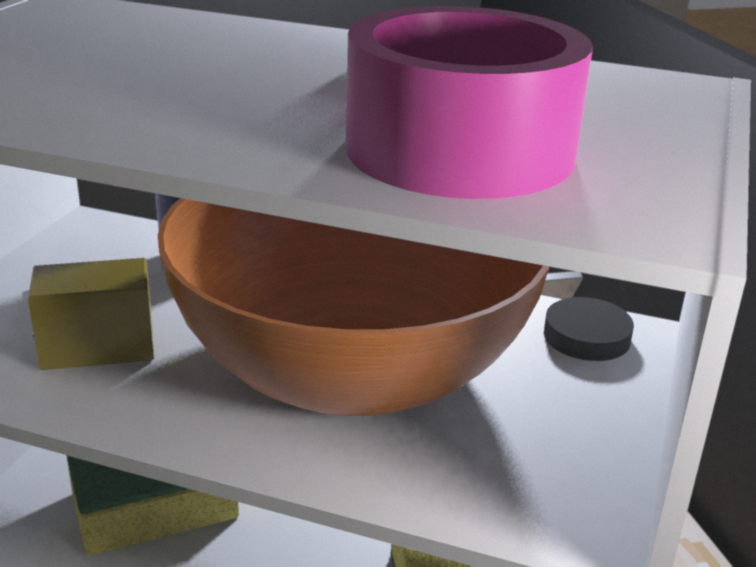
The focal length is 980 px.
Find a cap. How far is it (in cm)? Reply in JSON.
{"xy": [588, 328], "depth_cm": 54.8}
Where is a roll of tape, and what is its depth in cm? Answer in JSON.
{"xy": [465, 105], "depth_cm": 34.7}
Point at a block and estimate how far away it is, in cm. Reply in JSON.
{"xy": [91, 313], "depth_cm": 50.4}
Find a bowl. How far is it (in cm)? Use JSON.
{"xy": [340, 297], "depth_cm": 57.4}
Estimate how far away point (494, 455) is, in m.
0.468
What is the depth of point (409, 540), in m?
0.422
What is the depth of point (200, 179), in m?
0.372
